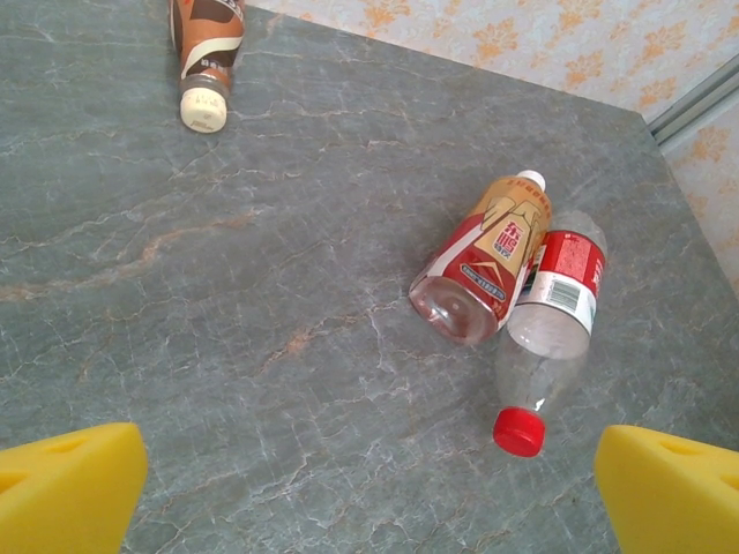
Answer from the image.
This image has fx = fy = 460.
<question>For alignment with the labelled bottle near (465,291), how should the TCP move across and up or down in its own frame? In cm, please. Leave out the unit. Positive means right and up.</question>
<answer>(+6.4, -6.9)</answer>
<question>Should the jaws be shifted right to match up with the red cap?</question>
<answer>yes</answer>
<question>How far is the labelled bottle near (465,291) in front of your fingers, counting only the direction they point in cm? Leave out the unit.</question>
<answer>20.3</answer>
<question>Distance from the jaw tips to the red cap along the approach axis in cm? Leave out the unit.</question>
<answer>15.1</answer>
